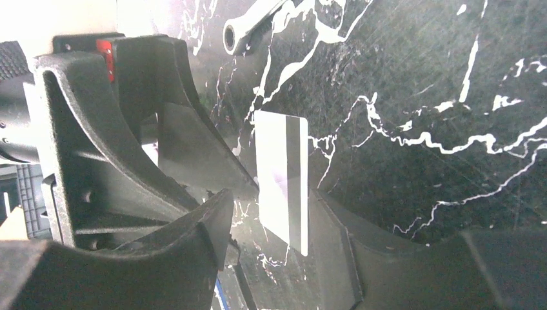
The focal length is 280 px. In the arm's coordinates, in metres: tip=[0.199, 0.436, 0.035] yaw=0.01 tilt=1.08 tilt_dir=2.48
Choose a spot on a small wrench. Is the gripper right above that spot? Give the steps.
Small wrench: pixel (248, 27)
Going straight down, the gripper lands at: (302, 184)
Offset right in the image ≈ -0.042 m
Offset up in the image ≈ 0.087 m
Image right, in the arm's axes = (cos(yaw), sin(yaw)) = (cos(0.01), sin(0.01)) = (1.000, 0.010)
Image up, in the arm's axes = (-sin(yaw), cos(yaw)) = (-0.010, 1.000)
Move = offset right × image right + offset up × image up = -0.042 × (1.000, 0.010) + 0.087 × (-0.010, 1.000) = (-0.043, 0.087) m
Target = tip + move = (0.199, 0.436) + (-0.043, 0.087) = (0.156, 0.523) m
Distance to move = √((-0.043)² + 0.087²) = 0.097 m
Lined up (within 0.02 m)? 0.097 ≥ 0.02, so no
